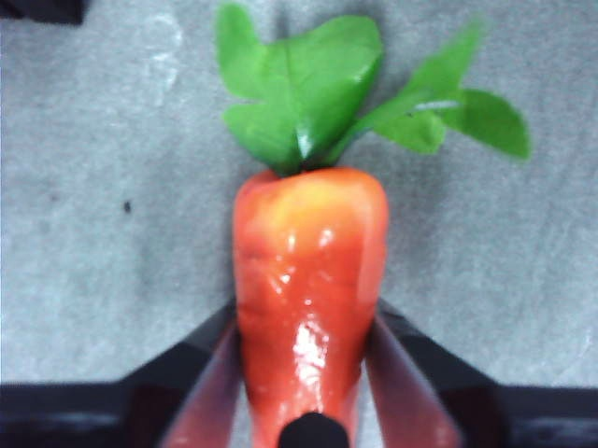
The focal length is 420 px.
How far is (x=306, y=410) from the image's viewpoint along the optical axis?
100mm

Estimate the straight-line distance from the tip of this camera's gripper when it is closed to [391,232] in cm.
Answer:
3.6

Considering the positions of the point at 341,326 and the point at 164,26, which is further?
the point at 164,26

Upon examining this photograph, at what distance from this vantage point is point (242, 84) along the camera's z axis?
0.132m

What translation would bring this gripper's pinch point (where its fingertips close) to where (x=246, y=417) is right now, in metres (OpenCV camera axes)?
(-0.019, 0.038, 0.004)

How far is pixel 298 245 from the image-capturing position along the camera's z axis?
0.316 feet

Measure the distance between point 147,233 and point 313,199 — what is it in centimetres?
6.7

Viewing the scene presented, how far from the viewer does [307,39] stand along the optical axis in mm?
127

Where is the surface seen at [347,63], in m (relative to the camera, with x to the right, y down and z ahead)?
(0.012, -0.046, 0.121)

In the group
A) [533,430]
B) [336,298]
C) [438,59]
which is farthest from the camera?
[438,59]

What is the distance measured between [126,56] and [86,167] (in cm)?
3.8

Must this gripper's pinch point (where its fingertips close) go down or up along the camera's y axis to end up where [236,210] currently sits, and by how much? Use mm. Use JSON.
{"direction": "up", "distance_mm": 29}

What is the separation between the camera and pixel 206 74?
135 mm

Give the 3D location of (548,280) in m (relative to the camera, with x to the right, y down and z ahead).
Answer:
(0.076, 0.018, 0.133)

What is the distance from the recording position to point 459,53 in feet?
0.431

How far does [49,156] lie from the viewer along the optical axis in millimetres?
138

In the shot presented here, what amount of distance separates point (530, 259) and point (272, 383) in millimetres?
89

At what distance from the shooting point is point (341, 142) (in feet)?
0.408

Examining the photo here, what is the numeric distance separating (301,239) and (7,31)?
0.406 feet

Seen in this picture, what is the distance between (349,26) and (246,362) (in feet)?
0.326

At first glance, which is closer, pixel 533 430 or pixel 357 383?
pixel 533 430

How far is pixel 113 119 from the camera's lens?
5.37 inches

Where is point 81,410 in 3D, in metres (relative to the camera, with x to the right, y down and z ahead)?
(-0.040, 0.033, 0.075)

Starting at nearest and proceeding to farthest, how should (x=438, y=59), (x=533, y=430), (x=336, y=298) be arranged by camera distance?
(x=533, y=430) → (x=336, y=298) → (x=438, y=59)

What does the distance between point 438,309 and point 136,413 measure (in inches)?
3.75

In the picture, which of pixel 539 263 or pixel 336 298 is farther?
pixel 539 263

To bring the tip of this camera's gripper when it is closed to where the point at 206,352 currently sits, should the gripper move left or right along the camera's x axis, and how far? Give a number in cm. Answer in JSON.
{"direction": "left", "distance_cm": 2.1}
